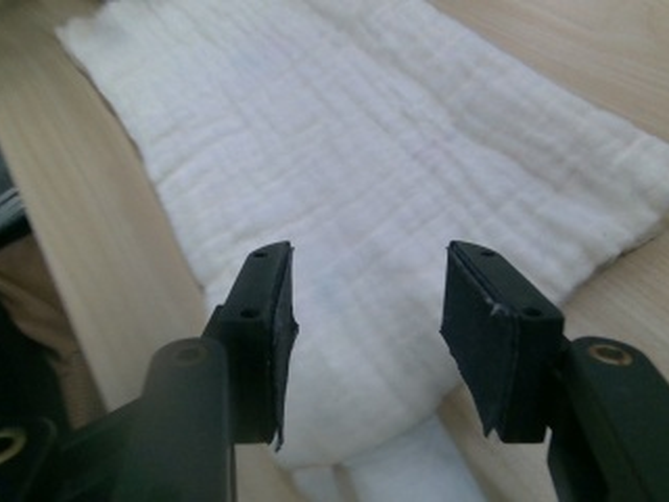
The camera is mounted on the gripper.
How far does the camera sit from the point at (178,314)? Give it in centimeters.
Roughly 16.0 centimeters from the viewpoint.
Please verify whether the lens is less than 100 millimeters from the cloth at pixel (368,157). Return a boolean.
False
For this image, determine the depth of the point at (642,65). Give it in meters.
0.168 meters.
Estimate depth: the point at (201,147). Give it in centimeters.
Estimated at 19.9 centimeters.
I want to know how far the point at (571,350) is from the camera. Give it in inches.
It's about 2.6 inches away.
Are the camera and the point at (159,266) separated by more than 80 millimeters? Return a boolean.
True
